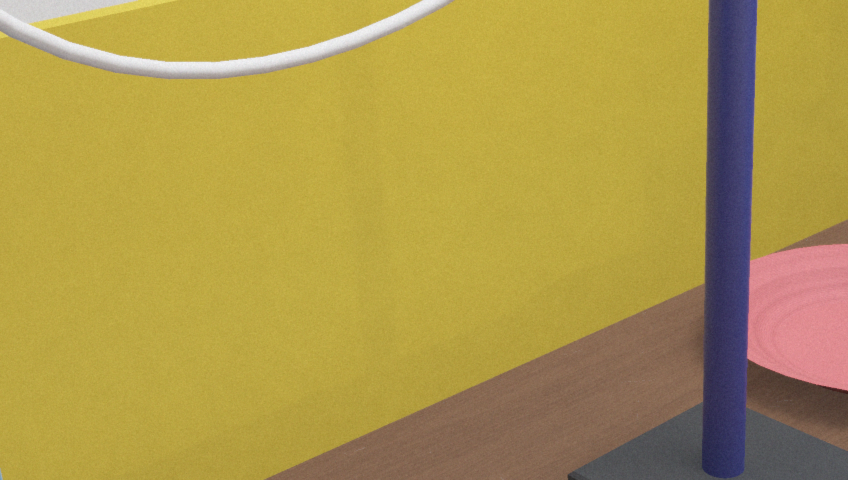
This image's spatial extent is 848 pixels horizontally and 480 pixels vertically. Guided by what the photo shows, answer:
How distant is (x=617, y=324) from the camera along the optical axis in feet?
2.836

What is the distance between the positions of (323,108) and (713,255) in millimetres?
347

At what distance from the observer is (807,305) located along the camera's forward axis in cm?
86.0

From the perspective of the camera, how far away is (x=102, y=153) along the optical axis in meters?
0.816

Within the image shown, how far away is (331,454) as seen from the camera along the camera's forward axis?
2.442 ft

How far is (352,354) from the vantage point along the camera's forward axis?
976 mm

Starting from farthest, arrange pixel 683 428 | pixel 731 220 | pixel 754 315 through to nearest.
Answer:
pixel 754 315, pixel 683 428, pixel 731 220

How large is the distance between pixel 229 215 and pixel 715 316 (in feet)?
1.156

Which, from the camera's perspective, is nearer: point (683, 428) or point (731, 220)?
point (731, 220)

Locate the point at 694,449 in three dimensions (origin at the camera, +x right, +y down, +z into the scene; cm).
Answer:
(13.3, 10.3, 69.8)

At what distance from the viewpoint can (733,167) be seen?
2.010 feet

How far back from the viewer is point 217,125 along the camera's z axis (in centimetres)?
85.9

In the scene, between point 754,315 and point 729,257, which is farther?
point 754,315

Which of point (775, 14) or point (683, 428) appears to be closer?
point (683, 428)

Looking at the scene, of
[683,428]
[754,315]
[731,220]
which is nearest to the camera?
[731,220]

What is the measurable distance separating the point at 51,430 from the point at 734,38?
1.562ft

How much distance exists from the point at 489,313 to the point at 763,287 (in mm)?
245

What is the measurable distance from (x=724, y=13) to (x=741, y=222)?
95mm

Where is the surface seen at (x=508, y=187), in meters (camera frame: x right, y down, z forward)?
(0.061, -0.038, 1.026)

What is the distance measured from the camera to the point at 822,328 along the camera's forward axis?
0.834 meters

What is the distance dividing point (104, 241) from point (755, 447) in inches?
15.34

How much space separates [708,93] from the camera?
23.97 inches

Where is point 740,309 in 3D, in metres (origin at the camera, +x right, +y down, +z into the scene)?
(0.143, 0.031, 0.640)
